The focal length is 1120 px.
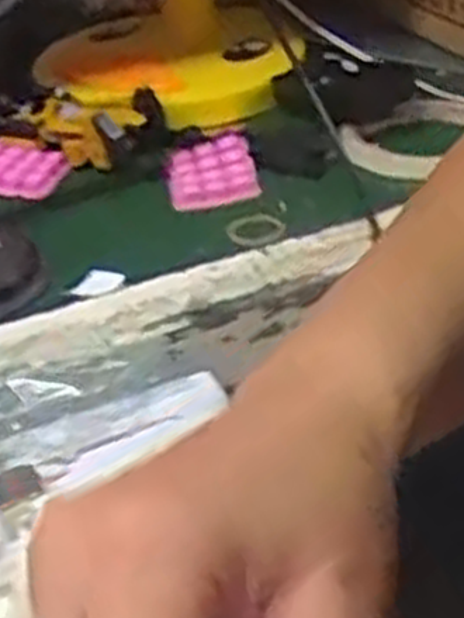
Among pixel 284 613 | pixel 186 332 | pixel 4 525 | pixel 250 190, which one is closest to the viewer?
pixel 284 613

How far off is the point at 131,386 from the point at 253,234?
0.149 m

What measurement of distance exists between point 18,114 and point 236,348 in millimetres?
284

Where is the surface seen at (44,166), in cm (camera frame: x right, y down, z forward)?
(-11.5, -8.8, 70.1)

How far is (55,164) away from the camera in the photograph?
703 mm

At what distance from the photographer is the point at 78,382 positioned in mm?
507

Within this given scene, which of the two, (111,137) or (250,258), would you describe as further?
(111,137)

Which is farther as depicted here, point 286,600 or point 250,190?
point 250,190

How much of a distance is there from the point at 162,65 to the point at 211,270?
26.7cm

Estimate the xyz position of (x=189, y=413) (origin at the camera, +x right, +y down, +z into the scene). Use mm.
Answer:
(-18, 45, 503)

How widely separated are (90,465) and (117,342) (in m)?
0.067

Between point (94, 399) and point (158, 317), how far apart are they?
5.7 cm

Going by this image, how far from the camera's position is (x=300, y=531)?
0.808ft

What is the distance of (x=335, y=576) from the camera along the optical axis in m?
0.244

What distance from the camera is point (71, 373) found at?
512 millimetres

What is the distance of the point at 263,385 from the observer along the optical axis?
29.7 centimetres

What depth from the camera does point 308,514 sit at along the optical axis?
0.822 ft

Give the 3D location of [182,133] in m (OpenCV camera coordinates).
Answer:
(-0.032, -0.113, 0.719)

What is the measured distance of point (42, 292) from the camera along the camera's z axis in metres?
0.572

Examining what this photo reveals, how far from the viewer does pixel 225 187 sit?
65.8 centimetres

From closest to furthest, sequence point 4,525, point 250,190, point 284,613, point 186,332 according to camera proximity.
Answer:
point 284,613, point 4,525, point 186,332, point 250,190

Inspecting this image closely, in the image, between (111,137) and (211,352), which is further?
(111,137)

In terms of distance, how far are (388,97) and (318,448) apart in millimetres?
475
